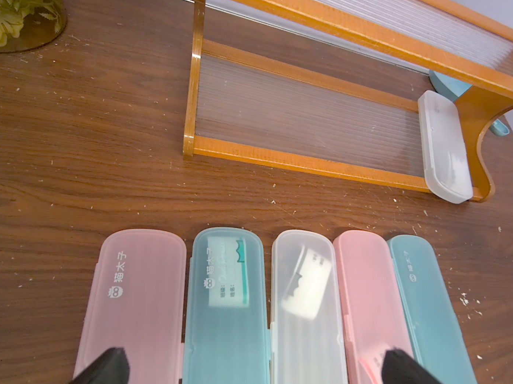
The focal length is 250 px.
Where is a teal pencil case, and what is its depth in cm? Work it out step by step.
Position in the image: (226, 345)
Edges: (186, 321), (267, 321)
Size in the image = 267 − 186 = 81 px
True size ≈ 7.5 cm
Depth = focal length × true size / size in the image = 250 × 7.5 / 81 = 23.1 cm
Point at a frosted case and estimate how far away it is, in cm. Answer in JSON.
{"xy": [310, 382], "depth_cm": 23.0}
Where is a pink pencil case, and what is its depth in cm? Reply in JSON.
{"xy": [135, 304], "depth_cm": 21.3}
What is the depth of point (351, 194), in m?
0.367
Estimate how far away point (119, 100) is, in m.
0.311
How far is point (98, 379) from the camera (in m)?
0.077
